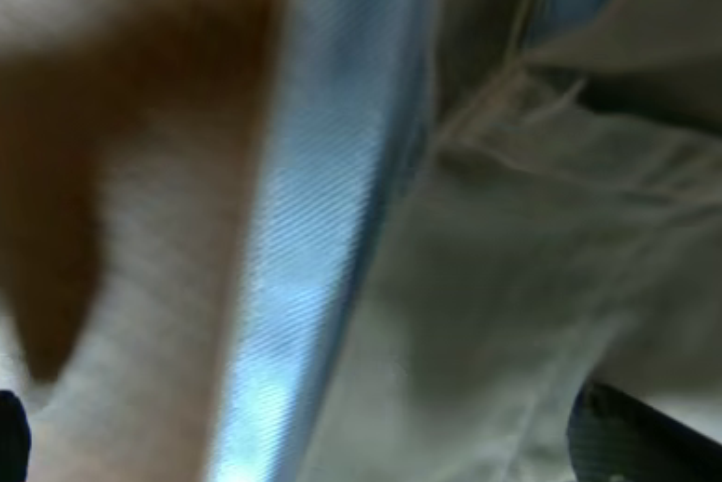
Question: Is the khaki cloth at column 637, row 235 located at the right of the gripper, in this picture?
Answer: yep

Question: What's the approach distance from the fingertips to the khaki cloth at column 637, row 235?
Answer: 2.5 centimeters

